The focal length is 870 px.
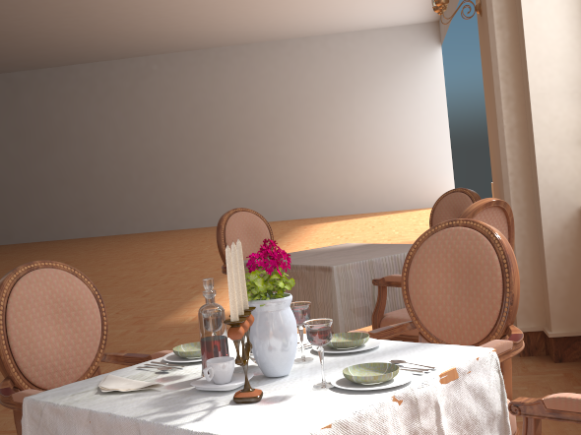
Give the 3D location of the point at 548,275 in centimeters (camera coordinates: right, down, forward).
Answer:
(134, 30, 459)

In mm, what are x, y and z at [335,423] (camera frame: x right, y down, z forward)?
(80, 370, 1590)

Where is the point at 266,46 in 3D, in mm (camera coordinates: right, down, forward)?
(-537, -3802, 19277)

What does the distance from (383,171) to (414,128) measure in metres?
1.15

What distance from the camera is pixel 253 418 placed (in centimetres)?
164

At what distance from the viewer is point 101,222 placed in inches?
787

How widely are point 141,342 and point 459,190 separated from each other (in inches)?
101

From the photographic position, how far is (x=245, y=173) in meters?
19.5

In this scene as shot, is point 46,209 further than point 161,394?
Yes

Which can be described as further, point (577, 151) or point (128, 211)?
point (128, 211)

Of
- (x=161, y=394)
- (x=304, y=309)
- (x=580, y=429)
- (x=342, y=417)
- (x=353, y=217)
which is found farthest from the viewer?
(x=353, y=217)

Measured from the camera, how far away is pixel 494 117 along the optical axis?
4862 mm

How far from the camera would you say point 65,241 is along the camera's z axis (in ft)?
63.4

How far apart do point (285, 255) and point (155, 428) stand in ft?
1.57

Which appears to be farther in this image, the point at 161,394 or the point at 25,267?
the point at 25,267

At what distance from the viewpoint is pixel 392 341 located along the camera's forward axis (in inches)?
87.2

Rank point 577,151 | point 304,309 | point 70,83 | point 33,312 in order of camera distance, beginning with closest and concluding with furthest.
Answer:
point 304,309 < point 33,312 < point 577,151 < point 70,83

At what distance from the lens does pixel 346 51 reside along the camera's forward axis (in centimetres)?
1907

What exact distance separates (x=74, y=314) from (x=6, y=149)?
18629 mm

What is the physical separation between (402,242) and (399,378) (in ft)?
33.1

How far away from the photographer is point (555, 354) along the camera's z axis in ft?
15.1

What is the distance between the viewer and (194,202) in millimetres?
19705

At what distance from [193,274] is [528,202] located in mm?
6169
